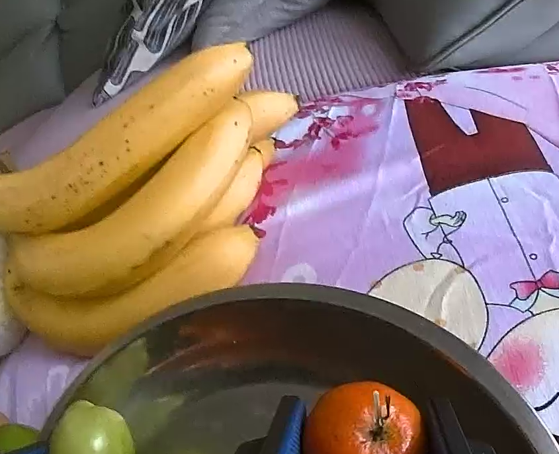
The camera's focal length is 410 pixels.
Measured from the camera, is pixel (258, 5) farther than pixel (184, 157)? Answer in JSON.
Answer: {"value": true}
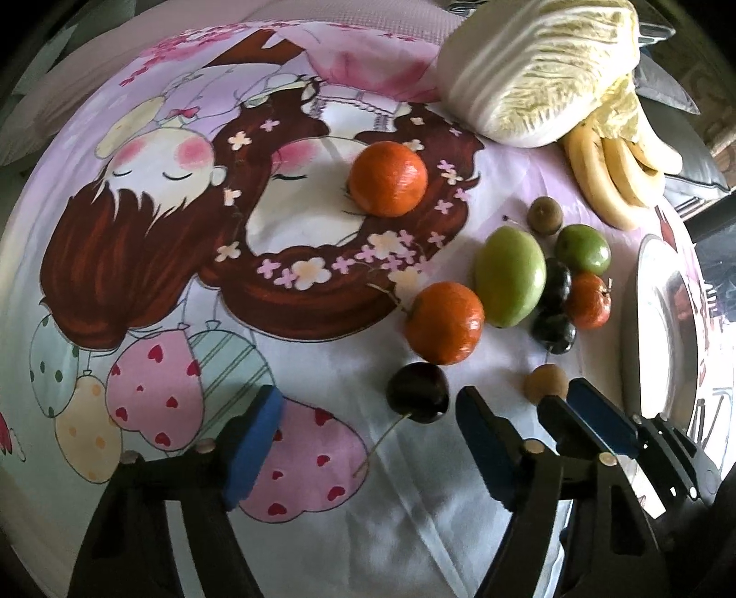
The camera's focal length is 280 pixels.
Measured from the camera, is pixel (302, 433) farther than pixel (471, 205)? Answer in JSON.
Answer: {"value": false}
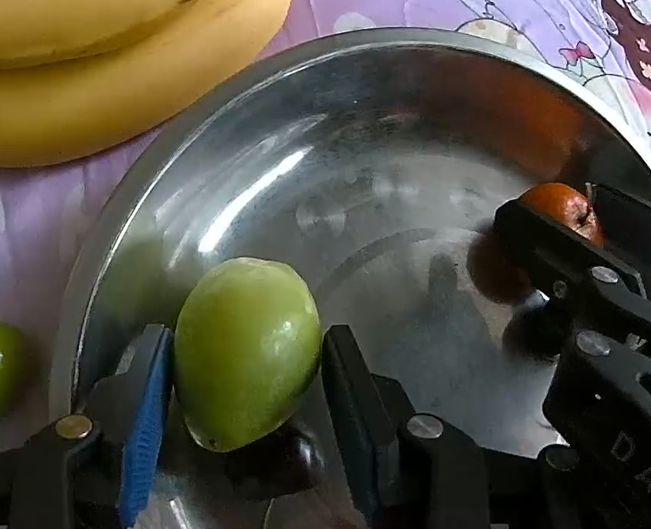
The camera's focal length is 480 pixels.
Measured from the camera, is pixel (296, 435) farther than pixel (470, 103)? Answer in JSON.
Answer: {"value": false}
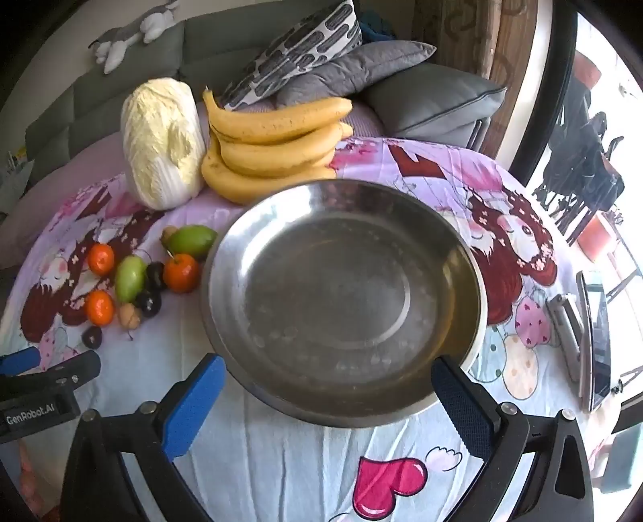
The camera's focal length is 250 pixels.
Measured from the camera, is pixel (502, 262) farther than pixel (155, 343)? Answer in JSON.
Answer: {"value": true}
